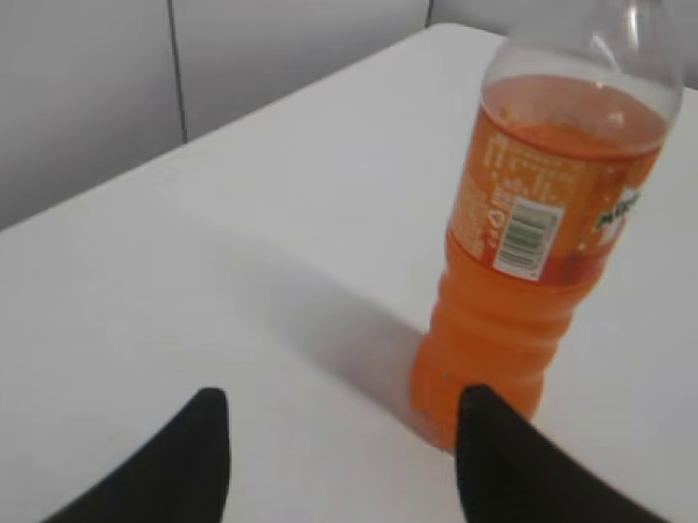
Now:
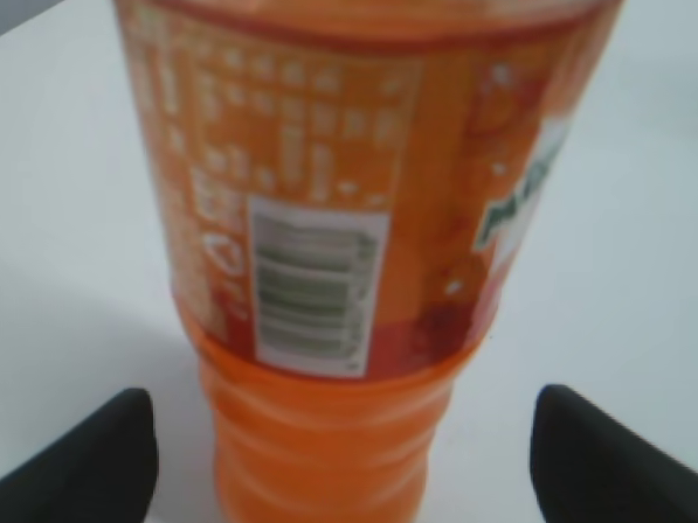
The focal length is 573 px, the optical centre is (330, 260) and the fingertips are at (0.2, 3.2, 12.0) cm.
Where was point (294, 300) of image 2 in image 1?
[519, 238]
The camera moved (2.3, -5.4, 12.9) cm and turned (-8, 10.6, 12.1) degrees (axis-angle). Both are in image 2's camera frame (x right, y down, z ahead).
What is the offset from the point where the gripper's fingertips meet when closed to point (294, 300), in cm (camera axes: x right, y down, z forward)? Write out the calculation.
Match in image 1: (519, 238)
Lens distortion: small
Corrected for the turn = (519, 238) rotated by (8, -10.6, -12.1) degrees = (393, 132)
Shift in y = 132 - 300 = -168 px
Pixels from centre = 132 - 260 = -128 px
Depth = (focal length * move down - pixels from centre * move ahead) / shift = (573 * (-5.4) - (-128) * 12.9) / (-168) = (-3094.2 - (-1651.2)) / (-168) = -1443 / (-168) = 8.6 cm
Right of the camera = (x - centre x) * depth / focal length = (294 - 330) * 8.6 / 573 = -0.5 cm
Down from the camera = (y - centre y) * depth / focal length = (300 - 260) * 8.6 / 573 = 0.6 cm
Offset = (right, down, depth) - fingertips = (-0.5, 0.6, 8.6) - (0.2, 3.2, 12.0) = (-0.7, -2.6, -3.4) cm
Between the fingers? no
